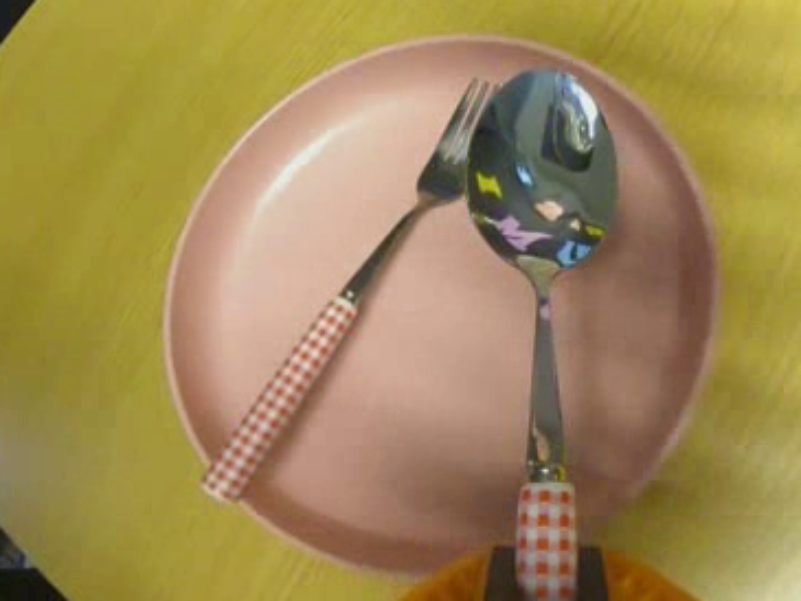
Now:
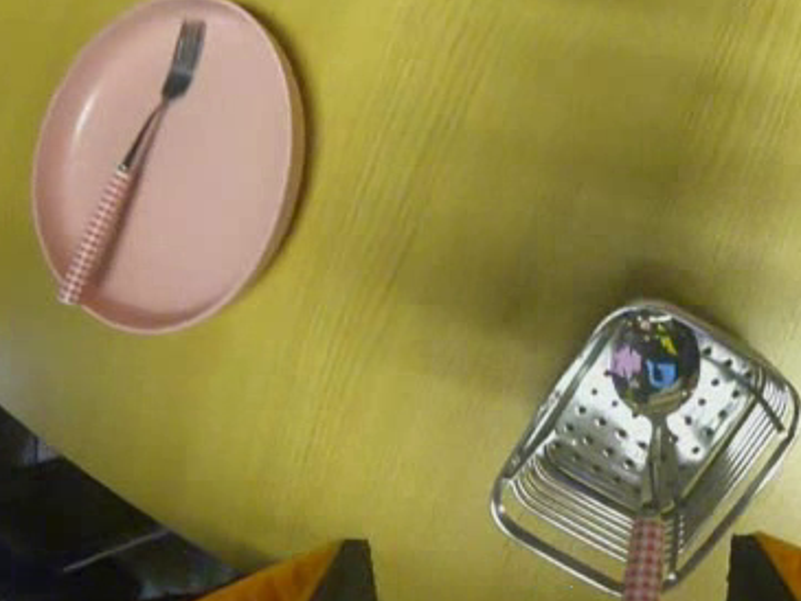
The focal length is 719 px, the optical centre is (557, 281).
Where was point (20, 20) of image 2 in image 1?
[166, 42]
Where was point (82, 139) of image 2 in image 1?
[264, 228]
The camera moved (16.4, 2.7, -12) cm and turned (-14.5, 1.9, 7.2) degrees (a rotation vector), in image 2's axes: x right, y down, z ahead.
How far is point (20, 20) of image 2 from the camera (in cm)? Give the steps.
Same point in image 1: (166, 42)
Lens distortion: too large to triangulate
Depth ≈ 41.3 cm
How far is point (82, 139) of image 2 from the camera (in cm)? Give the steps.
Same point in image 1: (264, 228)
Lens distortion: too large to triangulate
Depth ≈ 37.5 cm
